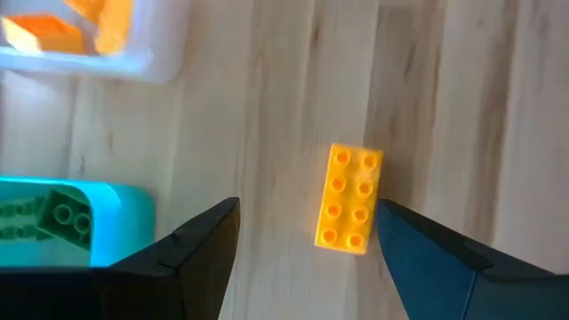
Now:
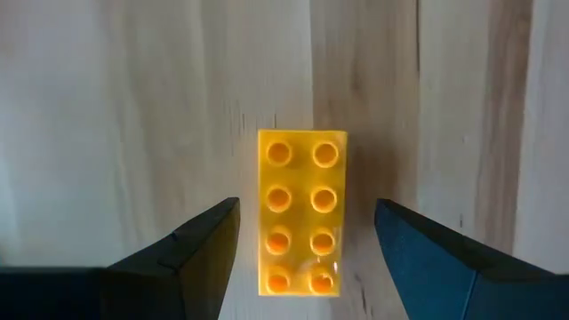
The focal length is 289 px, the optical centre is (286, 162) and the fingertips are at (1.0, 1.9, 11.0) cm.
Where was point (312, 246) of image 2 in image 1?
[353, 216]
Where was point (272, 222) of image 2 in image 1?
[333, 195]
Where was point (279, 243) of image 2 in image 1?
[334, 211]
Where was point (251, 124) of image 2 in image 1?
[325, 140]
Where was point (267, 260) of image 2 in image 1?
[324, 221]
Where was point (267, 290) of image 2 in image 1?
[321, 240]
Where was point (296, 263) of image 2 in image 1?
[343, 224]
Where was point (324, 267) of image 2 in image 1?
[359, 230]
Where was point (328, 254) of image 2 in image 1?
[362, 222]
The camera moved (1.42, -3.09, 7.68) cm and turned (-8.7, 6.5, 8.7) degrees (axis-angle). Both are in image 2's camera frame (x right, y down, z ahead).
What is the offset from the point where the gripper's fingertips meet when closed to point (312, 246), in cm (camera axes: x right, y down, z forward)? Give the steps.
Same point in image 1: (353, 216)
Lens distortion: small
With the camera's turn undone = (353, 216) rotated by (8.7, -6.5, -8.7) degrees = (322, 163)
Parallax in y = 163 − 246 = -83 px
Pixels from centre = 163 − 162 = 1 px
Depth = (focal length × move down − pixels from centre × move ahead) / parallax = (289 × (-3.09) − 1 × 7.68) / (-83) = (-893.01 − 7.68) / (-83) = -900.69 / (-83) = 10.9 cm
Right of the camera = (x − centre x) × depth / focal length = (312 − 286) × 10.9 / 289 = 1.0 cm
Down from the camera = (y − centre y) × depth / focal length = (246 − 162) × 10.9 / 289 = 3.2 cm
From the fingertips = (right, down, depth) − fingertips = (1.0, 3.2, 10.9) − (1.0, 1.9, 11.0) = (0.0, 1.3, -0.1) cm
Would closing now pinch that exact spot? maybe
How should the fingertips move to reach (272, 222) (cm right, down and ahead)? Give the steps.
Same point in image 1: (333, 195)
Lens distortion: small
With the camera's turn undone = (333, 195) rotated by (8.7, -6.5, -8.7) degrees = (301, 146)
Parallax in y = 146 − 222 = -76 px
Pixels from centre = 146 − 162 = -16 px
Depth = (focal length × move down − pixels from centre × move ahead) / parallax = (289 × (-3.09) − (-16) × 7.68) / (-76) = (-893.01 − (-122.88)) / (-76) = -770.13 / (-76) = 10.1 cm
Right of the camera = (x − centre x) × depth / focal length = (272 − 286) × 10.1 / 289 = -0.5 cm
Down from the camera = (y − centre y) × depth / focal length = (222 − 162) × 10.1 / 289 = 2.1 cm
From the fingertips = (right, down, depth) − fingertips = (-0.5, 2.1, 10.1) − (1.0, 1.9, 11.0) = (-1.5, 0.2, -0.9) cm
Would closing now pinch that exact spot? yes
